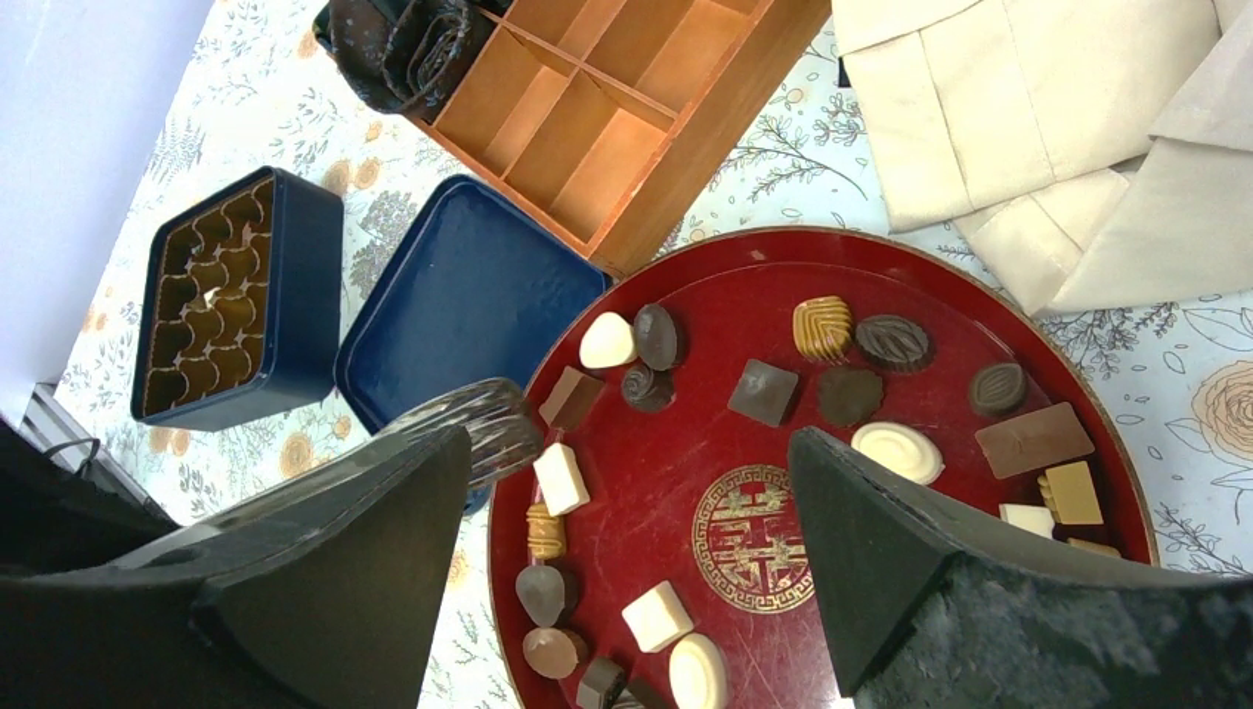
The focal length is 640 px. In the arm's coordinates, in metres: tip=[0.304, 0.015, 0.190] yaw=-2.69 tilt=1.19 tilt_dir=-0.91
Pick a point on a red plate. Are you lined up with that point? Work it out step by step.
Red plate: pixel (684, 464)
Spot straight below the gripper: (814, 485)
Error right in the picture ≈ -0.067 m
Error up in the picture ≈ 0.014 m
Picture right, in the arm's axes = (cos(yaw), sin(yaw)) = (cos(-2.69), sin(-2.69)) = (-0.900, -0.436)
Picture up, in the arm's axes = (-sin(yaw), cos(yaw)) = (0.436, -0.900)
Move = error right × picture right + error up × picture up = -0.067 × (-0.900, -0.436) + 0.014 × (0.436, -0.900) = (0.066, 0.017) m
Target = tip + move = (0.304, 0.015) + (0.066, 0.017) = (0.370, 0.032) m
Distance to move = √(0.066² + 0.017²) = 0.068 m
Lined up (within 0.02 m)? 0.068 ≥ 0.02, so no
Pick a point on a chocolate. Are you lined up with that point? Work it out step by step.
Chocolate: pixel (894, 343)
Spot straight below the gripper: (814, 485)
Error right in the picture ≈ 0.044 m
Error up in the picture ≈ 0.060 m
Picture right, in the arm's axes = (cos(yaw), sin(yaw)) = (cos(-2.69), sin(-2.69)) = (-0.900, -0.436)
Picture up, in the arm's axes = (-sin(yaw), cos(yaw)) = (0.436, -0.900)
Move = error right × picture right + error up × picture up = 0.044 × (-0.900, -0.436) + 0.060 × (0.436, -0.900) = (-0.013, -0.073) m
Target = tip + move = (0.304, 0.015) + (-0.013, -0.073) = (0.291, -0.058) m
Distance to move = √((-0.013)² + (-0.073)²) = 0.074 m
Lined up (within 0.02 m)? 0.074 ≥ 0.02, so no
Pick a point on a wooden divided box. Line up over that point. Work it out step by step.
Wooden divided box: pixel (597, 114)
Spot straight below the gripper: (814, 485)
Error right in the picture ≈ -0.113 m
Error up in the picture ≈ 0.233 m
Picture right, in the arm's axes = (cos(yaw), sin(yaw)) = (cos(-2.69), sin(-2.69)) = (-0.900, -0.436)
Picture up, in the arm's axes = (-sin(yaw), cos(yaw)) = (0.436, -0.900)
Move = error right × picture right + error up × picture up = -0.113 × (-0.900, -0.436) + 0.233 × (0.436, -0.900) = (0.203, -0.160) m
Target = tip + move = (0.304, 0.015) + (0.203, -0.160) = (0.507, -0.145) m
Distance to move = √(0.203² + (-0.160)²) = 0.258 m
Lined up to begin with (within 0.02 m)? 0.258 ≥ 0.02, so no
